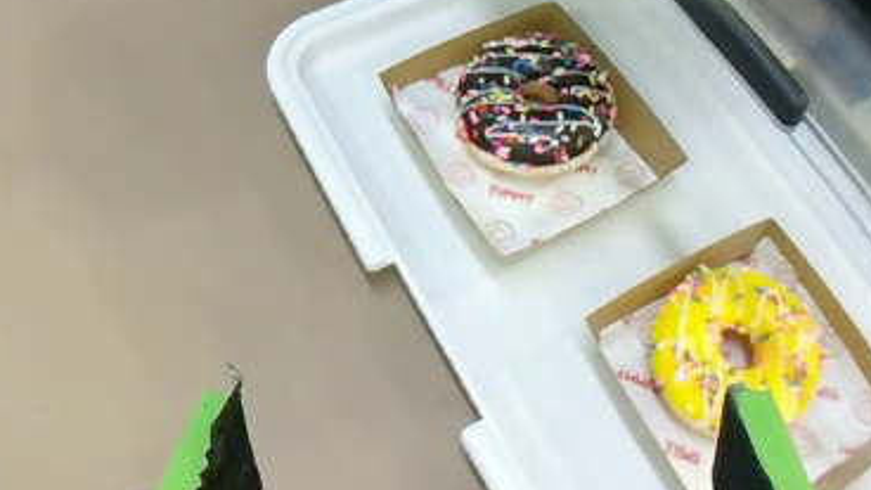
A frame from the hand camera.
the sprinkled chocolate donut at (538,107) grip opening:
9 cm.
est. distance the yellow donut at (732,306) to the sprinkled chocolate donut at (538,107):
16 cm.
